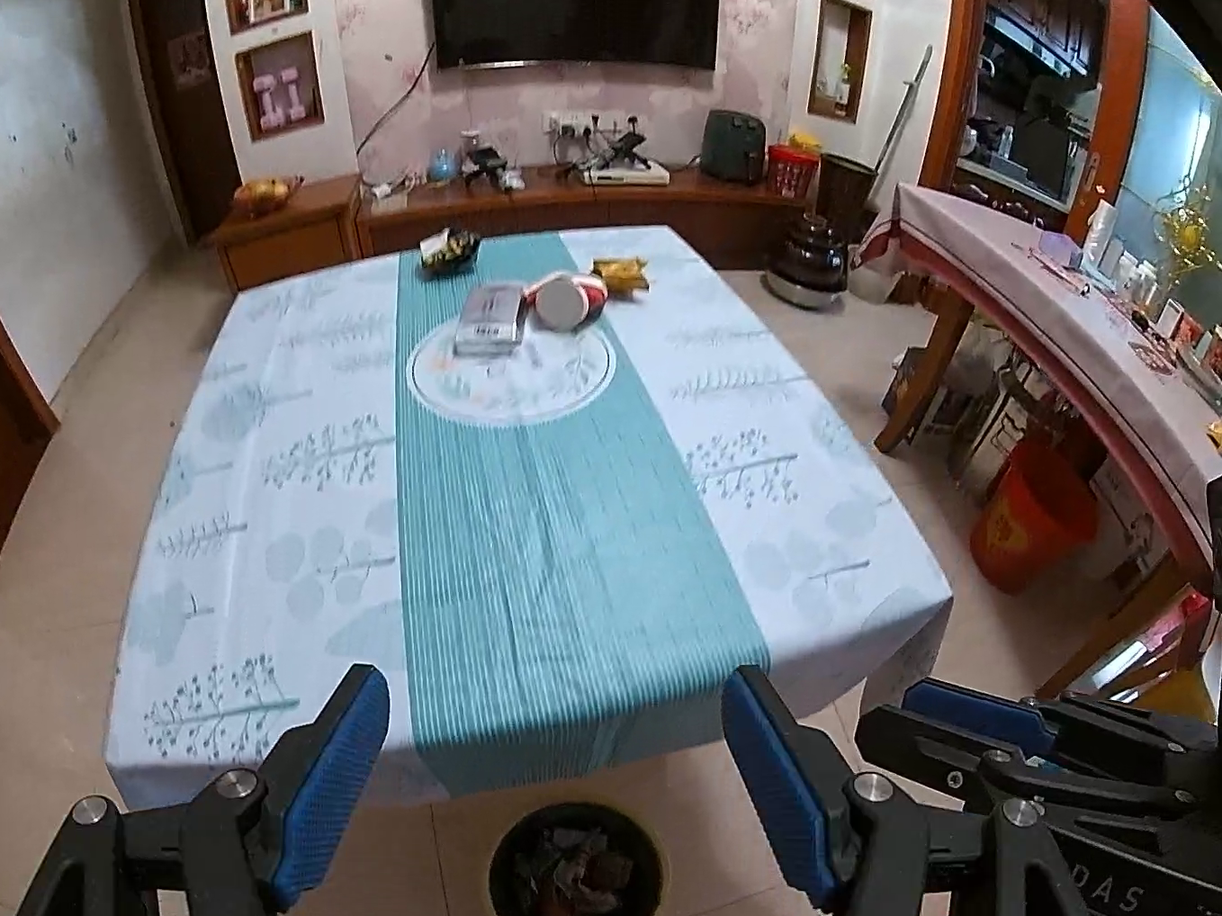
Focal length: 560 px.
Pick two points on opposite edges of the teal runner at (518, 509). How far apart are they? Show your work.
Physical size ≈ 22.5 cm
Edges: (400, 528), (691, 483)
Apparent size = √((691 − 400)² + (528 − 483)²) = 294 px
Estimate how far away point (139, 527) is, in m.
1.25
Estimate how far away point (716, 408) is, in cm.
47.9
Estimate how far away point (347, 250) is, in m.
1.55
